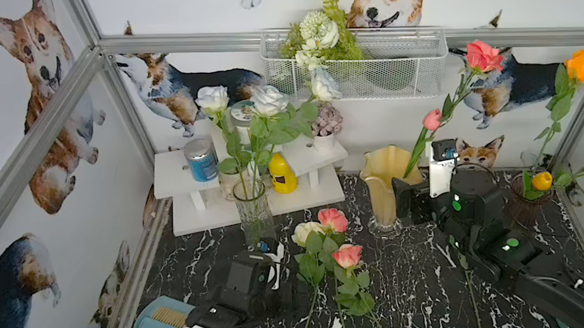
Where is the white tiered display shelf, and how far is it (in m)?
(300, 172), 1.032 m
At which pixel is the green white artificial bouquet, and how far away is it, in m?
(323, 36), 0.791 m
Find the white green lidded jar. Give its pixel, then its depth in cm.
(240, 112), 92.1 cm
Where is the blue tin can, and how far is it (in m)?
(200, 153), 0.953 m
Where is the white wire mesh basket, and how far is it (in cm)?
(395, 64), 86.3 cm
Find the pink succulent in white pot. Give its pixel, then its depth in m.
(328, 123), 0.996 m
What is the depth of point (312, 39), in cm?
81.1
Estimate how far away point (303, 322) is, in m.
0.94
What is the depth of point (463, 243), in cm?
62.1
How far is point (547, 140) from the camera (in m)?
0.91
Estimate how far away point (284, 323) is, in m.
0.94
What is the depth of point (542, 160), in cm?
127.5
